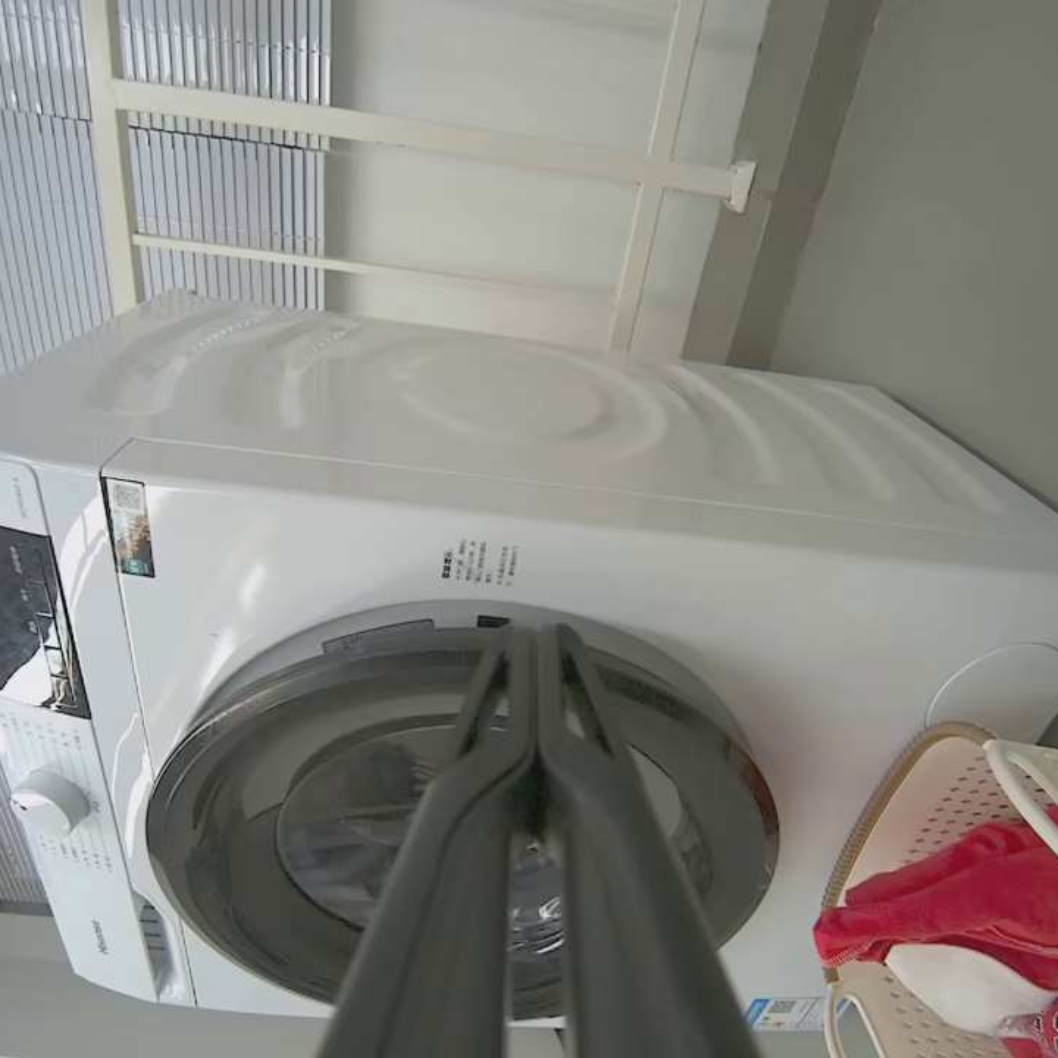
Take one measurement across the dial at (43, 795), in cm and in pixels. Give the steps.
True size ~ 5.8 cm
Endpoints: (26, 775), (72, 829)
Size in pixels = sqrt((72 - 26)**2 + (829 - 775)**2) = 71 px
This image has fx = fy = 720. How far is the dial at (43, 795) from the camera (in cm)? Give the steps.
Distance = focal length * true size / size in pixels = 720 * 5.8 / 71 = 58.8 cm
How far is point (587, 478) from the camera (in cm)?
53.1
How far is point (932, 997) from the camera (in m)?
0.547
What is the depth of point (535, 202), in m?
1.334
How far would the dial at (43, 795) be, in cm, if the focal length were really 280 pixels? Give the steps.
Distance = focal length * true size / size in pixels = 280 * 5.8 / 71 = 22.9 cm
